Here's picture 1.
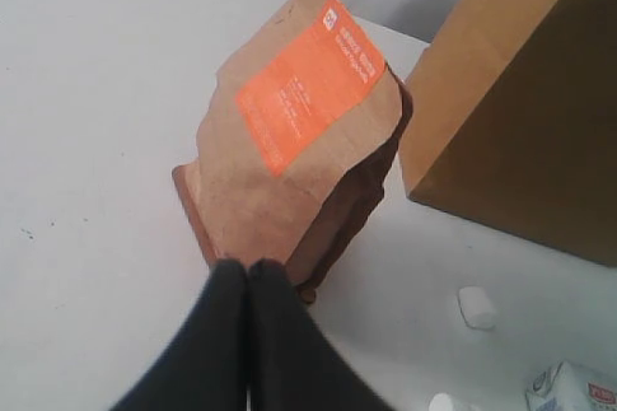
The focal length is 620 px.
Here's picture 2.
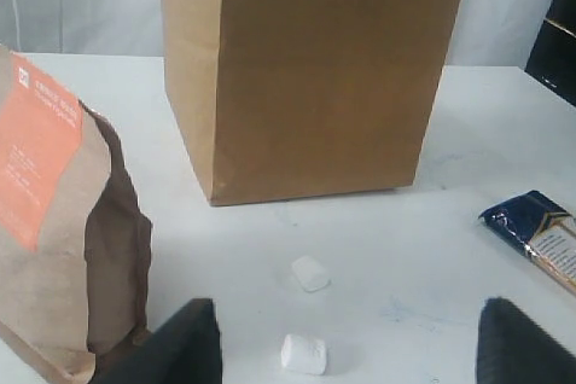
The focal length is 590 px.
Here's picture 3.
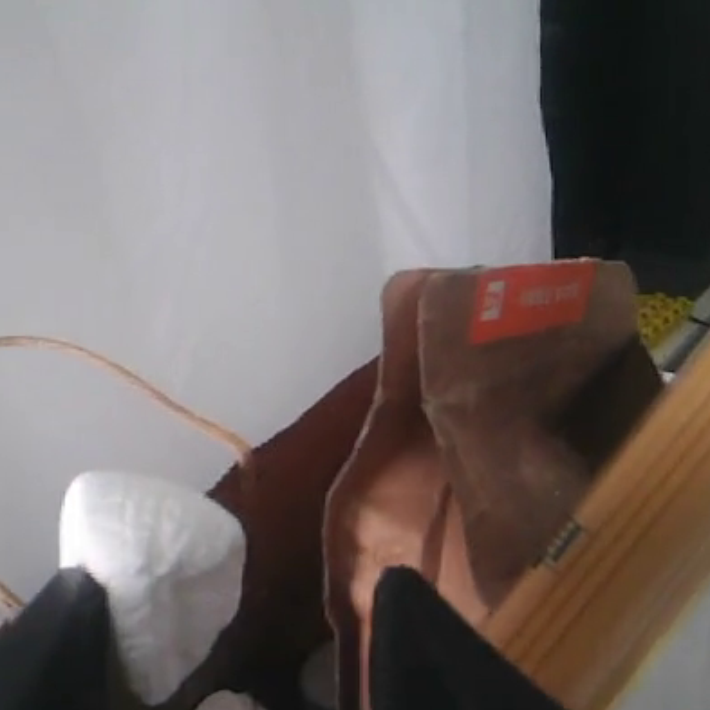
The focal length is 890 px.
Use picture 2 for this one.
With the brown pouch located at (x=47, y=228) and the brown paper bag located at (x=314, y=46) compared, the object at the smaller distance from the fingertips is the brown pouch.
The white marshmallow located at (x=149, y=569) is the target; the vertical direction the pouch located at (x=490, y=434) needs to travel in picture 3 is down.
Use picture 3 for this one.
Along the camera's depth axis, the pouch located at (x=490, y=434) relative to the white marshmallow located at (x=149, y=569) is farther.
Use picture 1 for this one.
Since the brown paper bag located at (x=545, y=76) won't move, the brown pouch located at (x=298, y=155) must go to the right in the image to meet it.
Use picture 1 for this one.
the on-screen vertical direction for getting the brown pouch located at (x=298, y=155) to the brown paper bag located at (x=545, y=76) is up
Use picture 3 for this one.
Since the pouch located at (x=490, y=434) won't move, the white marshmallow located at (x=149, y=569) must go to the right in the image to meet it.
